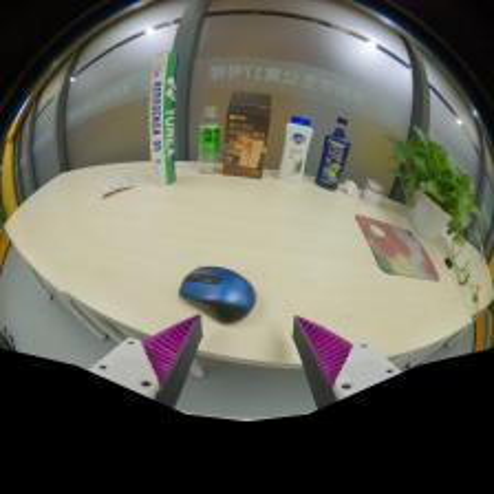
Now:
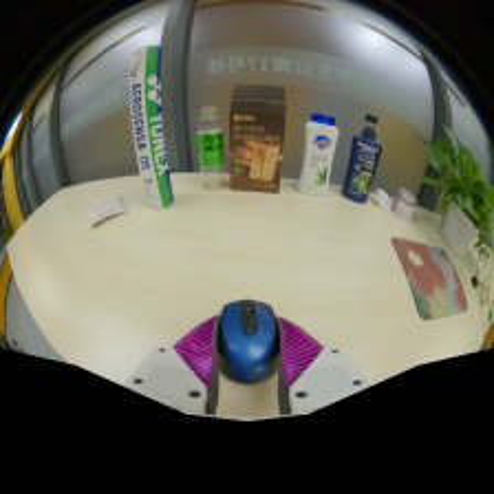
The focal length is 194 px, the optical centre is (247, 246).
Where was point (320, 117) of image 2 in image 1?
[298, 119]
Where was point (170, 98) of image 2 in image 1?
[177, 96]
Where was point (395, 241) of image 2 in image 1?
[359, 217]
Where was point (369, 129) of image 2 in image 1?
[339, 129]
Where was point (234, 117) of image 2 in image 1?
[230, 116]
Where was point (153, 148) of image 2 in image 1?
[165, 135]
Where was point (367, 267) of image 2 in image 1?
[329, 230]
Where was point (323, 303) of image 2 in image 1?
[291, 246]
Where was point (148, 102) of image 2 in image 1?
[166, 98]
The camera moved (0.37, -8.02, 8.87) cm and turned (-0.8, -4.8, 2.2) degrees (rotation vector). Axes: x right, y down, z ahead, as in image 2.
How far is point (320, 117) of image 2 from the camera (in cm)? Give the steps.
Same point in image 1: (298, 119)
Lens distortion: too large to triangulate
Depth: about 31.9 cm
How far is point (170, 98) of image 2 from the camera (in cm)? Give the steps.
Same point in image 1: (177, 96)
Lens distortion: too large to triangulate
Depth: about 41.1 cm
